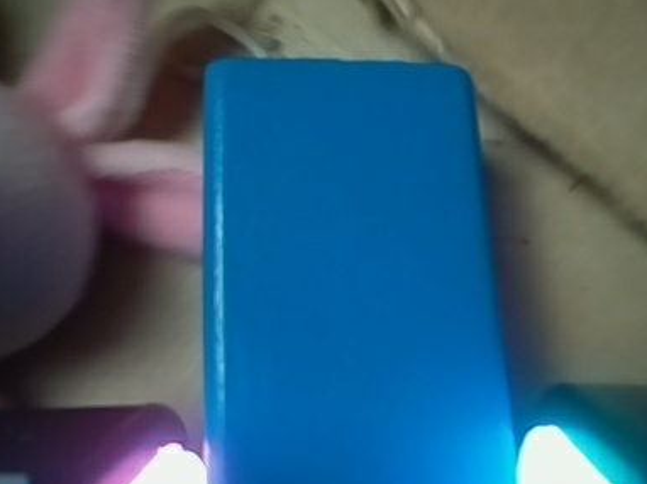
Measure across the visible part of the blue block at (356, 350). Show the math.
Physical span ≈ 3.0 cm
Opposite edges: (205, 354), (503, 348)
Apparent span = √((503 - 205)² + (354 - 348)²) = 298 px
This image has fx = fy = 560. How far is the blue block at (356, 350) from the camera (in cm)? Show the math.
Depth = focal length · physical span / apparent span = 560 · 3.0 / 298 = 5.6 cm
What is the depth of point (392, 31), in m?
0.086
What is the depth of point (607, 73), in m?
0.075
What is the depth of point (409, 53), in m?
0.085
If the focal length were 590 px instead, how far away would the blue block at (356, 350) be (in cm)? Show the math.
Depth = focal length · physical span / apparent span = 590 · 3.0 / 298 = 5.9 cm
